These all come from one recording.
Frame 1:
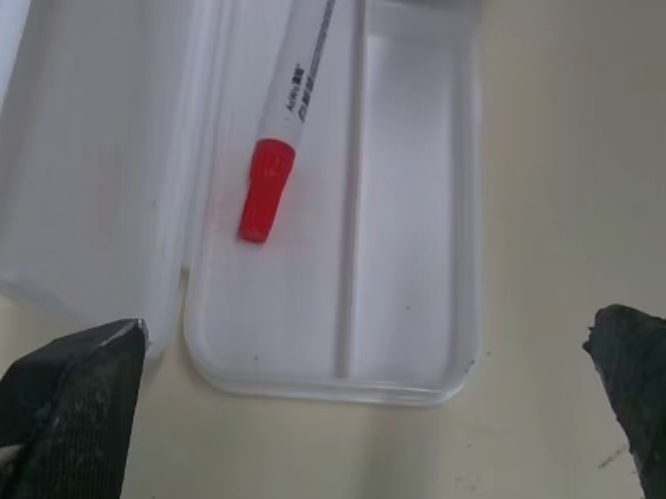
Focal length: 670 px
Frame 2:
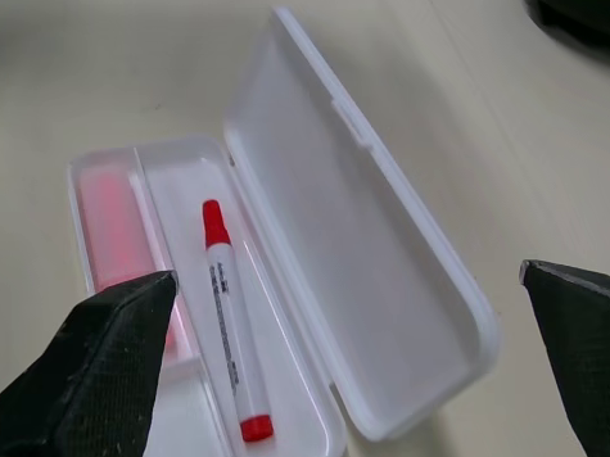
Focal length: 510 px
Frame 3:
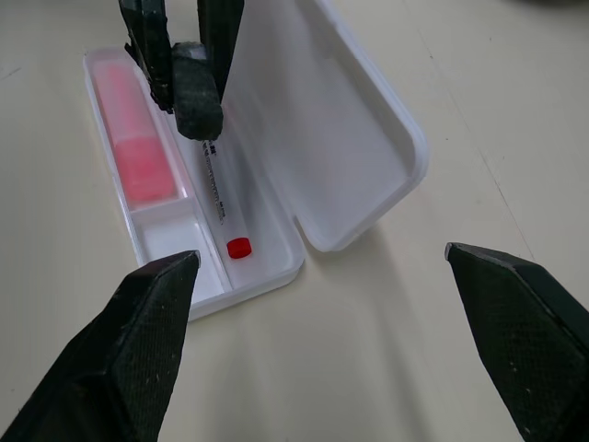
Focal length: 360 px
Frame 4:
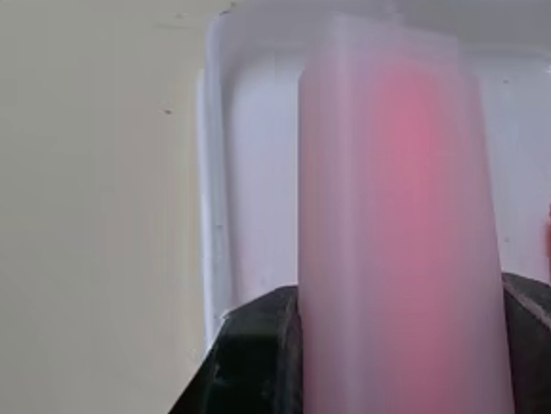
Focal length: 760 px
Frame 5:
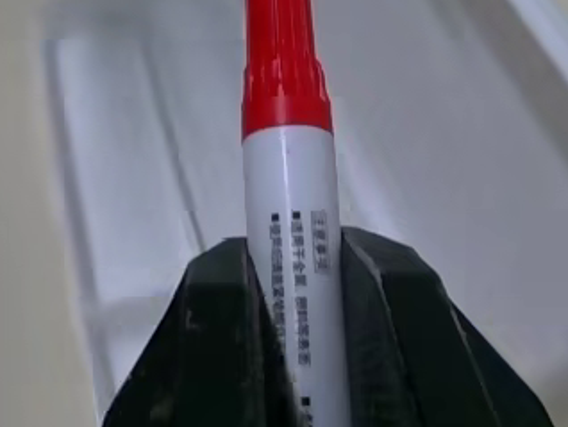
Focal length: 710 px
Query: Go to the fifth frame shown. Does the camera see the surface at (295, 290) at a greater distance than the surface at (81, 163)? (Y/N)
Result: N
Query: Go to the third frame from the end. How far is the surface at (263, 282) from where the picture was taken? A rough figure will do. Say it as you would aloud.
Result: Twenty centimetres
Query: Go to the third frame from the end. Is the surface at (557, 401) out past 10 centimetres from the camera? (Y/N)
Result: N
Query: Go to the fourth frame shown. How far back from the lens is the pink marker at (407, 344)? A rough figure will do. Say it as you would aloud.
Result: Eight centimetres
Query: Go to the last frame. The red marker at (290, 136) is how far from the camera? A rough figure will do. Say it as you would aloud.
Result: Ten centimetres
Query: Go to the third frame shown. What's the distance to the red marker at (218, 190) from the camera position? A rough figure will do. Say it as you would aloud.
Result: Twenty-two centimetres
